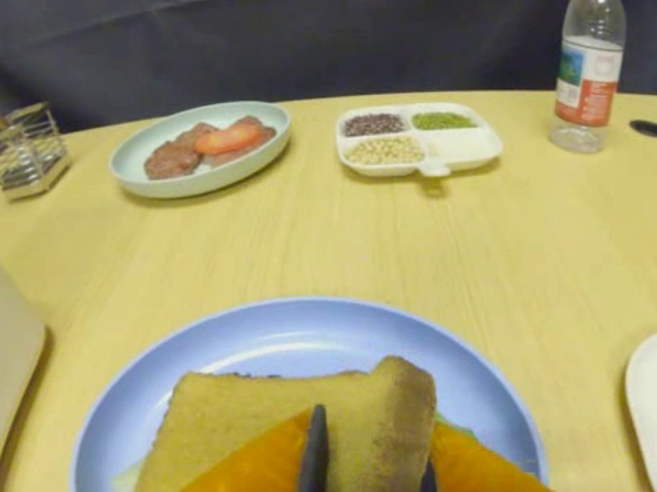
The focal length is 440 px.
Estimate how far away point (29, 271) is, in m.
0.29
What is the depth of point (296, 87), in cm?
69.7
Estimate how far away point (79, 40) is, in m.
0.56
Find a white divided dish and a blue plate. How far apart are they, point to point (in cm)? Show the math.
White divided dish: at (454, 149), depth ≈ 42.7 cm
Blue plate: at (289, 338), depth ≈ 22.8 cm
Offset in the image plane ≈ 19.9 cm
Depth offset = 42.7 − 22.8 = 19.9 cm
Distance = √(offset in the image plane² + depth offset²) = √(19.9² + 19.9²) = 28.1 cm
